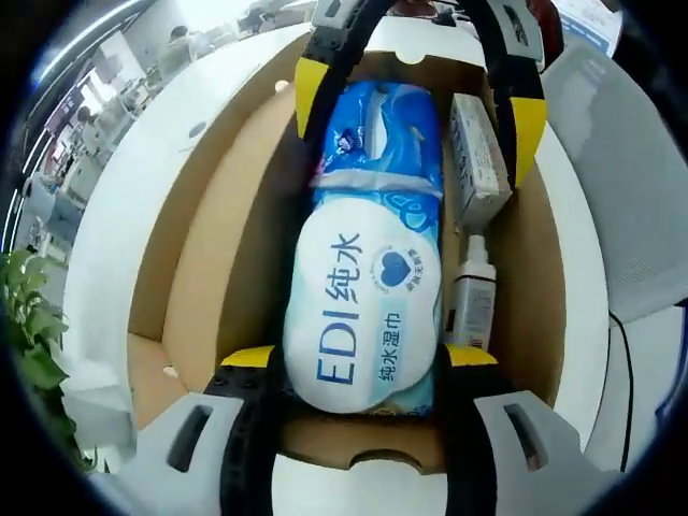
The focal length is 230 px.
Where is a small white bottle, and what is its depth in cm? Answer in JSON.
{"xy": [470, 296], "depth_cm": 13.2}
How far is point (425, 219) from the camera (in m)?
0.123
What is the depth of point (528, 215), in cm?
10.7
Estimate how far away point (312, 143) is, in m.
0.152
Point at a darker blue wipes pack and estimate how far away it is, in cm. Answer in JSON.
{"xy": [388, 134], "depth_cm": 14.6}
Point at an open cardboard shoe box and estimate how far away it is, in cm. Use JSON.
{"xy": [253, 215], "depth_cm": 10.1}
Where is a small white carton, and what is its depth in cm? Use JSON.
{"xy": [478, 156], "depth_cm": 13.0}
